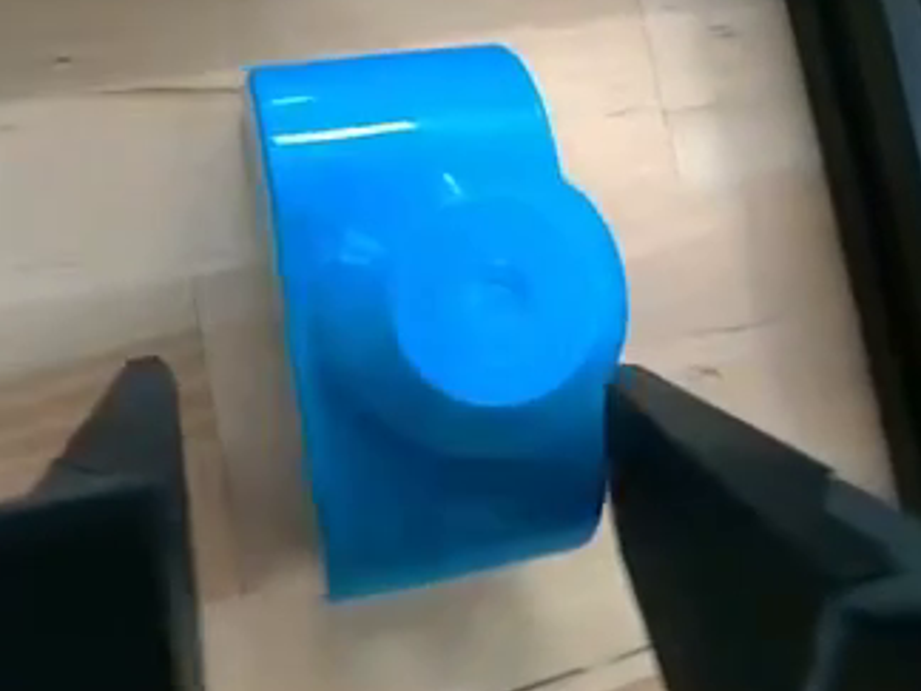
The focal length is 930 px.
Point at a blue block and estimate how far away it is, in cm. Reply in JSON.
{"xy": [427, 311], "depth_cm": 8.0}
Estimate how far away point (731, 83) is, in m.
0.15
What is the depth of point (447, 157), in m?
0.10
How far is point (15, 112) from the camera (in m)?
0.13
